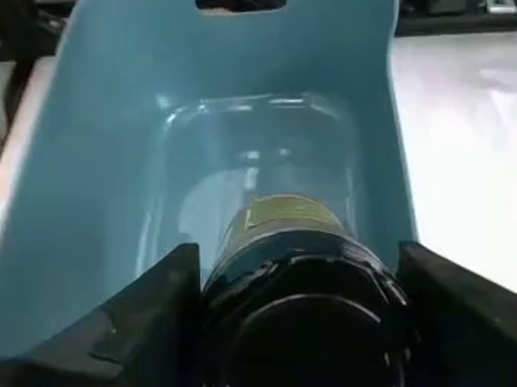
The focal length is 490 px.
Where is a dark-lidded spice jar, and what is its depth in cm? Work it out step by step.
Pixel: (296, 336)
Edge pixels: (200, 321), (410, 321)
Size in pixels = 410 - 200 = 210 px
Real size ≈ 3.5 cm
Distance from the camera = focal length · real size / size in pixels = 490 · 3.5 / 210 = 8.2 cm
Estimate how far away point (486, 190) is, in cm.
32.5
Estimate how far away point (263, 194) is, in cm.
33.9
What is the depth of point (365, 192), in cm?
32.3
